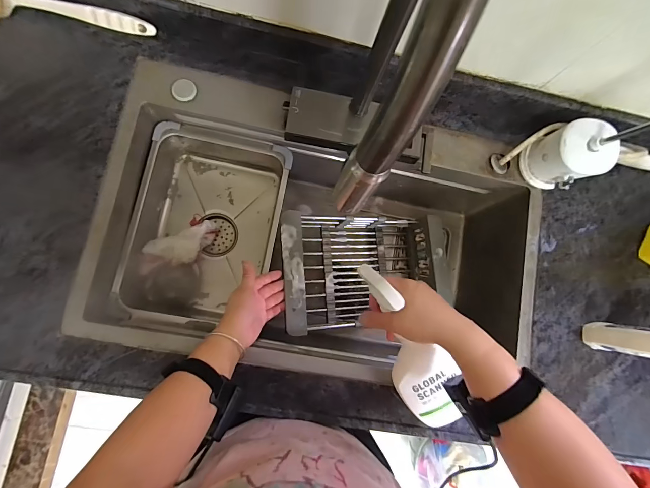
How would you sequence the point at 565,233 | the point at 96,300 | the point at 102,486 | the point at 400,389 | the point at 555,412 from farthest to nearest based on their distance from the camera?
the point at 565,233, the point at 96,300, the point at 400,389, the point at 555,412, the point at 102,486

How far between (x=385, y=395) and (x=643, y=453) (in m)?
0.459

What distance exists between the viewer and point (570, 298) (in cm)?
56.9

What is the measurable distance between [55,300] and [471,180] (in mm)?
728

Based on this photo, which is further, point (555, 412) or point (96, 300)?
point (96, 300)

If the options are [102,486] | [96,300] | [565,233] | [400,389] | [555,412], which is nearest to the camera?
[102,486]

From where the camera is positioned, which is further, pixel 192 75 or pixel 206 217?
pixel 206 217

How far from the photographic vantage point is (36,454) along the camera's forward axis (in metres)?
1.119

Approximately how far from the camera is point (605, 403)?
54.8 cm

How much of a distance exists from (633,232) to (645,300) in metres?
0.125

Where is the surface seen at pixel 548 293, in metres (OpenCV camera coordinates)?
(0.398, 0.088, 0.565)

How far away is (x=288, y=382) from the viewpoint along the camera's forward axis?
49.5cm

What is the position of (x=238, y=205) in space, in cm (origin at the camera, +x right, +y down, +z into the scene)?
(-18.0, -7.9, 66.2)

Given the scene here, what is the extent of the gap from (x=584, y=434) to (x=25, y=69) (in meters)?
0.865

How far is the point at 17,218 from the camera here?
1.591 ft

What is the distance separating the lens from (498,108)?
22.96 inches

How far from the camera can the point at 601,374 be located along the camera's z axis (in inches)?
21.78

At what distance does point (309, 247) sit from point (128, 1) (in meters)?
0.577

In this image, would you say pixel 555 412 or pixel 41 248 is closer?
pixel 555 412

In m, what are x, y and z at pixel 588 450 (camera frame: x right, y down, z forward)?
(0.229, 0.179, 0.276)

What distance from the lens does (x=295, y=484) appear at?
264mm

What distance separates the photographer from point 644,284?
583 millimetres

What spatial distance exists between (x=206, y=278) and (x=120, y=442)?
1.156 feet
